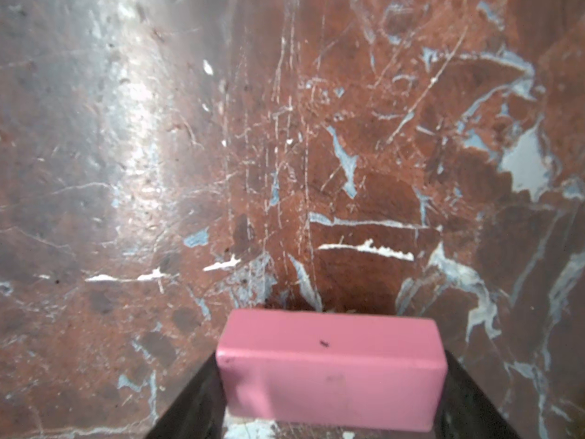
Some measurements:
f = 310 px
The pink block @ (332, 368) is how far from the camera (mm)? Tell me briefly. The pink block @ (332, 368) appears at a camera distance of 82 mm.
